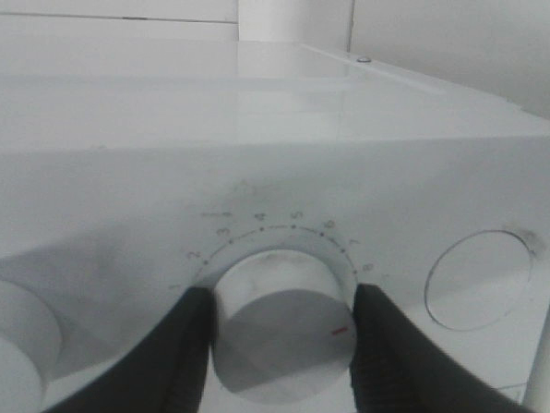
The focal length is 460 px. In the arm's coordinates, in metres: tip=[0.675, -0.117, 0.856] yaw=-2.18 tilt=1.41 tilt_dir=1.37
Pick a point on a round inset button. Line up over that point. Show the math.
Round inset button: at (480, 282)
Going straight down, the gripper lands at: (277, 323)
Offset right in the picture ~ -0.009 m (as if seen from straight overhead; perspective puts the point's pixel right of the landing spot)
Offset up in the picture ~ -0.010 m (as if seen from straight overhead; perspective puts the point's pixel above the landing spot)
Picture right, in the arm's axes = (cos(yaw), sin(yaw)) = (cos(-2.18), sin(-2.18)) = (-0.572, -0.820)
Picture up, in the arm's axes = (-sin(yaw), cos(yaw)) = (0.820, -0.572)
Move = offset right * picture right + offset up * picture up = -0.009 * (-0.572, -0.820) + (-0.010) * (0.820, -0.572) = (-0.003, 0.013) m
Target = tip + move = (0.675, -0.117) + (-0.003, 0.013) = (0.672, -0.104) m
Distance to move = sqrt((-0.003)**2 + 0.013**2) = 0.013 m
Lined up to begin with (within 0.02 m)? 0.013 < 0.02, so yes
